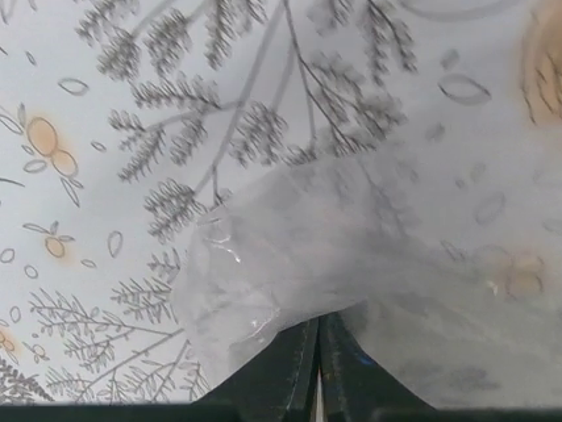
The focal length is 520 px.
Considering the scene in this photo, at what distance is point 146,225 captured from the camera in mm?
165

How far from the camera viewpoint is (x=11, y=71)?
0.528 feet

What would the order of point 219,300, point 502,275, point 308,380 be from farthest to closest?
point 219,300
point 502,275
point 308,380

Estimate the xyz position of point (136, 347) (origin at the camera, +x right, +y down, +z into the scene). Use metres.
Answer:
(-0.054, 0.052, 0.196)

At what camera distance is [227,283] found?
0.158 meters

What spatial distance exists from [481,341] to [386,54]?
0.251ft

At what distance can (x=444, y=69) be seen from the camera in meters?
0.107

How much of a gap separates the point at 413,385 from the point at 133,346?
10.7cm

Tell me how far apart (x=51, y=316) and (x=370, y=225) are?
0.474 feet

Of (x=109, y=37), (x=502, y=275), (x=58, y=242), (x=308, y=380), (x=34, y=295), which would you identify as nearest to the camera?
(x=308, y=380)

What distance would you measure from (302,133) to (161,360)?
4.38 inches

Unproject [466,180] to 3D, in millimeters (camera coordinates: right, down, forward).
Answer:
(42, -7, 115)

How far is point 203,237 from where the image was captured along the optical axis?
0.156 m

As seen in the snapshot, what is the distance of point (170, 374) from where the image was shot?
0.638ft

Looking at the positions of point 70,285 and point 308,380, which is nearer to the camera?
point 308,380

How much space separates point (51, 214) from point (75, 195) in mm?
16

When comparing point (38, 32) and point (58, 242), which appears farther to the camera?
point (58, 242)

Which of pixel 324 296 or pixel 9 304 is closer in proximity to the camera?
pixel 324 296

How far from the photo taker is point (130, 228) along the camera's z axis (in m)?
0.168

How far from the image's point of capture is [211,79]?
0.436ft

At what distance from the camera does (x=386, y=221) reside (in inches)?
5.04

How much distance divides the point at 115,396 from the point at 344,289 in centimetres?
12.9

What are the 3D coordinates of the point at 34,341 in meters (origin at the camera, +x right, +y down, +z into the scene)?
(-0.105, 0.056, 0.225)
